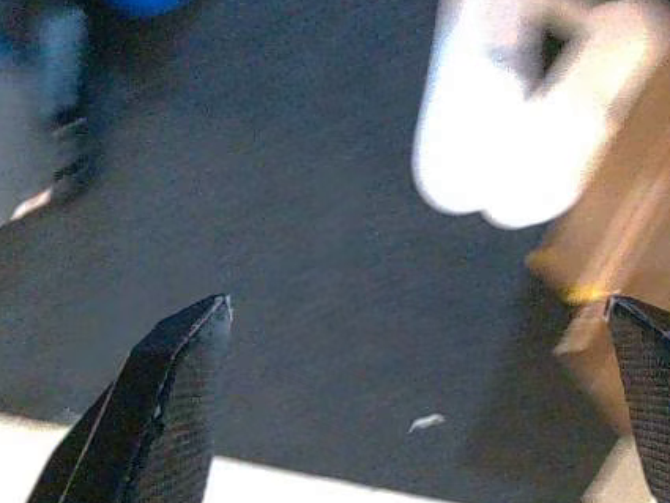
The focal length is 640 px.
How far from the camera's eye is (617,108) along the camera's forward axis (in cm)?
66.5

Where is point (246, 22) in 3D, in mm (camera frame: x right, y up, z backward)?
(-82, 214, -595)

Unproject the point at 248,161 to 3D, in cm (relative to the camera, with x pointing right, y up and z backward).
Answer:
(-8.9, 9.3, -65.8)

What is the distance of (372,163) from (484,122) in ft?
0.427

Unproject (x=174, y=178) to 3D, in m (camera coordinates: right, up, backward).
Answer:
(-0.161, 0.073, -0.648)

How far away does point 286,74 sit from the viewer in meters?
0.625

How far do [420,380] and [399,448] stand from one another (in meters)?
0.114

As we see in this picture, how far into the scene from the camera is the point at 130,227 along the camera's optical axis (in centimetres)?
66.1

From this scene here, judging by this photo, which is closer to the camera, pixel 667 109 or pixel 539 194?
pixel 667 109

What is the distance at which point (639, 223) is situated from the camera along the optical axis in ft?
2.041

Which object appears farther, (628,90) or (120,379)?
(628,90)

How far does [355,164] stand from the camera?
26.85 inches

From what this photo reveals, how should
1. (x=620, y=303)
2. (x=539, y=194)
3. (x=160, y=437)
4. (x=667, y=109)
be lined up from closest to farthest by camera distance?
(x=160, y=437), (x=620, y=303), (x=667, y=109), (x=539, y=194)

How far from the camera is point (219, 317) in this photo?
4.31 inches

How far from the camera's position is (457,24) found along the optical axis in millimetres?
627

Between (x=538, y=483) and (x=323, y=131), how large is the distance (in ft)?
2.138

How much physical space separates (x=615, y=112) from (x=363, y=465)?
55.7 centimetres

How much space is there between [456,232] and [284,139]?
0.765ft

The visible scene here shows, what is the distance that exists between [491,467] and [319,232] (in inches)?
18.54

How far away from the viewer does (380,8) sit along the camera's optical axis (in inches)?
24.05

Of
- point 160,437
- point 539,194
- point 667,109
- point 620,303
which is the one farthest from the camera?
point 539,194

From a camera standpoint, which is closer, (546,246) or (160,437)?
(160,437)

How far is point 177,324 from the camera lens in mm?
99
